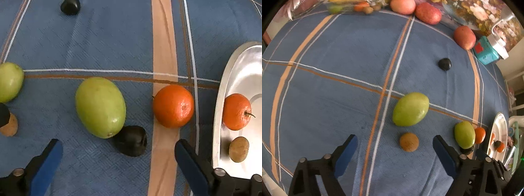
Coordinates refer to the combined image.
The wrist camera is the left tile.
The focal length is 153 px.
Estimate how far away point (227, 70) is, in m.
0.111
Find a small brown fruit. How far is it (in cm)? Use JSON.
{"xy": [238, 149], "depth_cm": 10.8}
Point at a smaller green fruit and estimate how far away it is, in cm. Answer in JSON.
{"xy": [4, 82], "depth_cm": 12.4}
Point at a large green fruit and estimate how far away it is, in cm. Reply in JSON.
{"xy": [100, 107], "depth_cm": 10.9}
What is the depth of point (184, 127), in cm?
13.4
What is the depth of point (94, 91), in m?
0.113
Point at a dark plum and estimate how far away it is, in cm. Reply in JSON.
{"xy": [131, 140], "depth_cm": 11.5}
